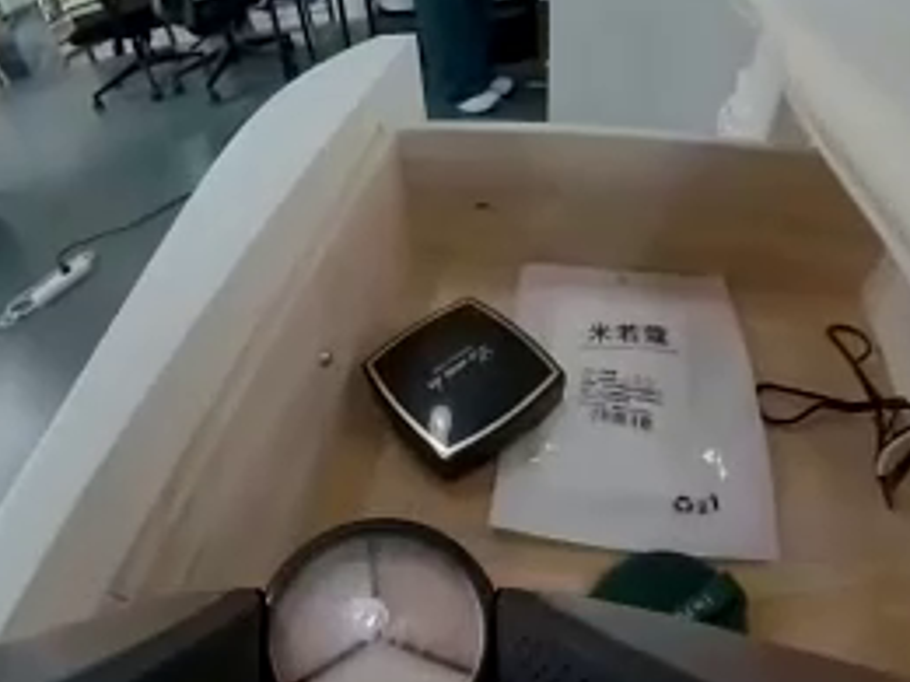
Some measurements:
Report the depth value at the black square compact. Use cm. Roughly is fine. Say it as you would aloud.
Answer:
Twenty-two centimetres
How wide should I open the fingers to get around the black square compact? Use cm. Roughly is fine. Say it as you would aloud.
Answer:
Seven centimetres
At what distance from the camera does the white sachet appear? Use cm. Roughly is fine. Say it as you would aloud.
Answer:
Twenty-one centimetres
